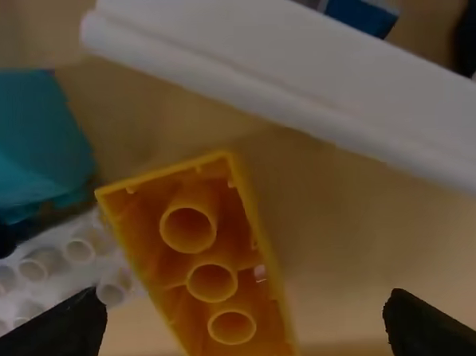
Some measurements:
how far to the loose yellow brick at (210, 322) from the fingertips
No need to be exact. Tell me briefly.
About 1 cm.
